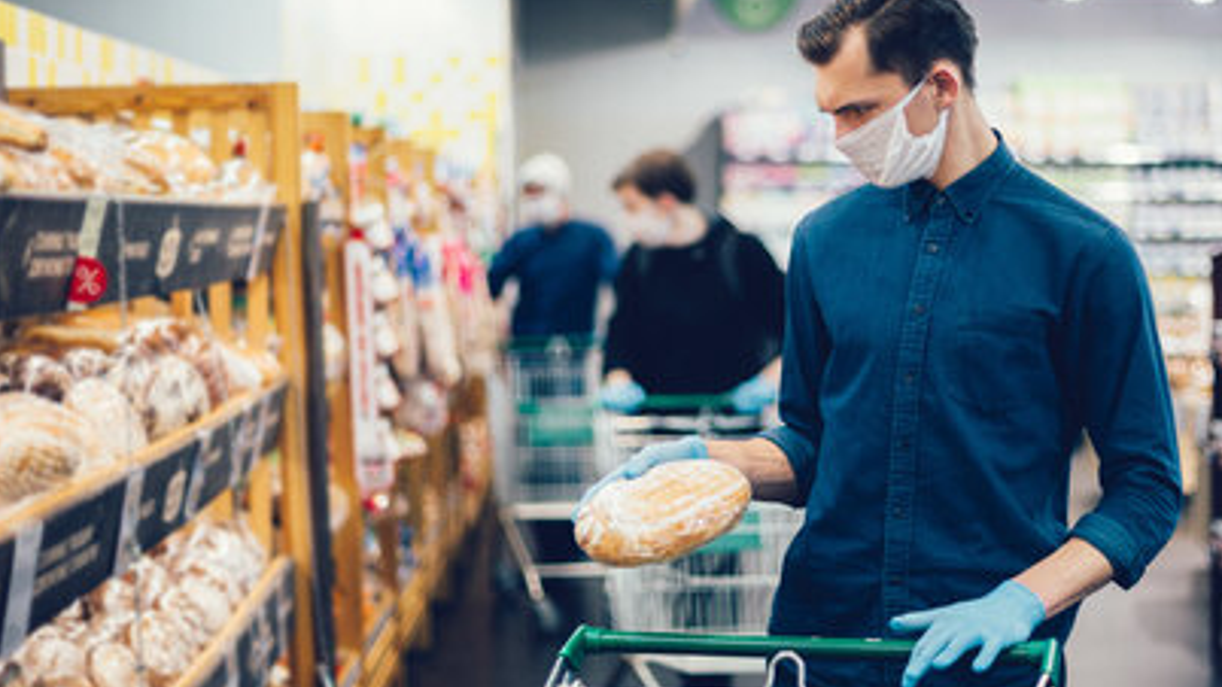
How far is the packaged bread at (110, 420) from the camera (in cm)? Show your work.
Edge pixels: (86, 377), (126, 459)
Physical span ≈ 14.2 cm
Apparent span = √((126 - 86)² + (459 - 377)²) = 91 px
Focal length ≈ 1460 px
Depth = focal length · physical span / apparent span = 1460 · 14.2 / 91 = 227.8 cm
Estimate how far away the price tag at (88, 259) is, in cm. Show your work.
Edge pixels: (105, 197), (83, 308)
Physical span ≈ 15.9 cm
Apparent span = √((105 - 83)² + (308 - 197)²) = 113 px
Depth = focal length · physical span / apparent span = 1460 · 15.9 / 113 = 205.4 cm
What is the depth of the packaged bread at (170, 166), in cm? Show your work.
Edge pixels: (132, 134), (206, 189)
Physical span ≈ 19.3 cm
Apparent span = √((206 - 132)² + (189 - 134)²) = 92 px
Depth = focal length · physical span / apparent span = 1460 · 19.3 / 92 = 306.3 cm
